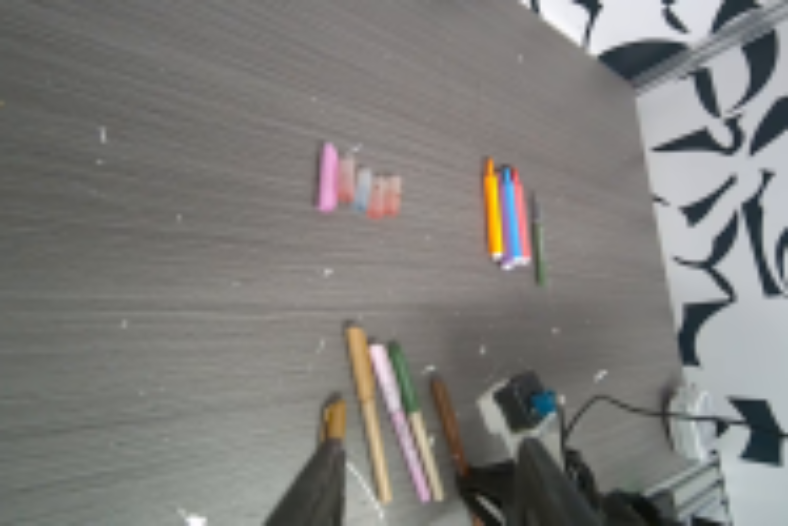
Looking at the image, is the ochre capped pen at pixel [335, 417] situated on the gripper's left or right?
The answer is left.

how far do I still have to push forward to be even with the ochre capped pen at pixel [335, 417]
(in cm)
Roughly 15.3 centimeters.

